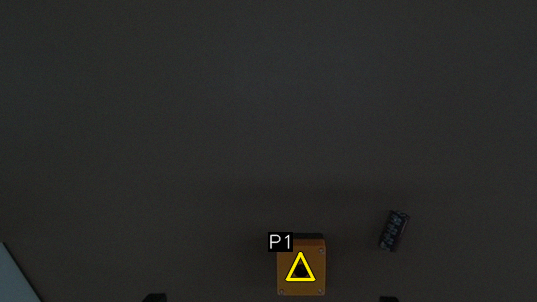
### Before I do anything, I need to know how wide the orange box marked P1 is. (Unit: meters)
about 0.073 m

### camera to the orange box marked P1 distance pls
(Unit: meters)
about 0.542 m

